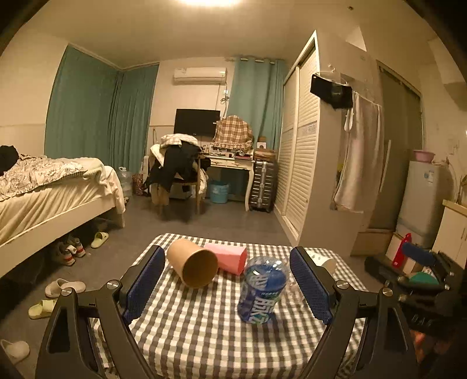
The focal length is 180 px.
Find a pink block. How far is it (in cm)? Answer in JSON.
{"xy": [231, 257], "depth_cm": 37.9}
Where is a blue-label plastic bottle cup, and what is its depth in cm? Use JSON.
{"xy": [266, 274], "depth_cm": 24.1}
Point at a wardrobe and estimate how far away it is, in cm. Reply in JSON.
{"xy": [315, 182], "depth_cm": 126.0}
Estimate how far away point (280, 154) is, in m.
2.58
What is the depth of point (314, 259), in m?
0.37
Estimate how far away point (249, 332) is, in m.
0.23
